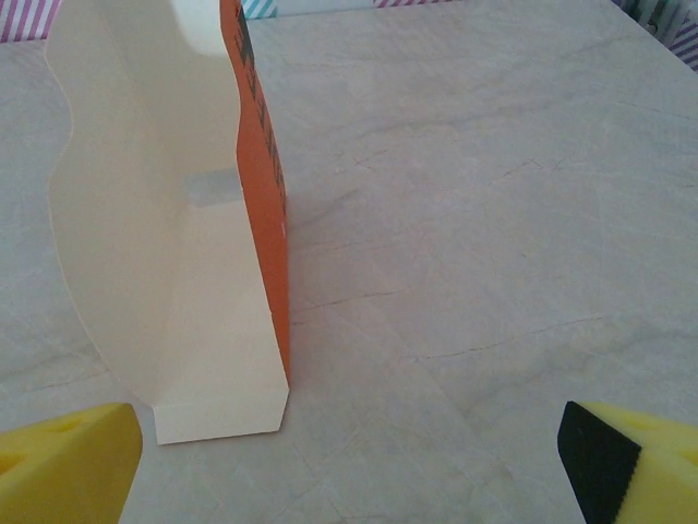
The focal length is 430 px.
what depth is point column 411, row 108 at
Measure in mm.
281
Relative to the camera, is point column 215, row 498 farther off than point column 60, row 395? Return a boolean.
False
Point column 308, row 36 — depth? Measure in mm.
358
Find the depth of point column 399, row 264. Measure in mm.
201
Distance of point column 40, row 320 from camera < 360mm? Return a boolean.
True
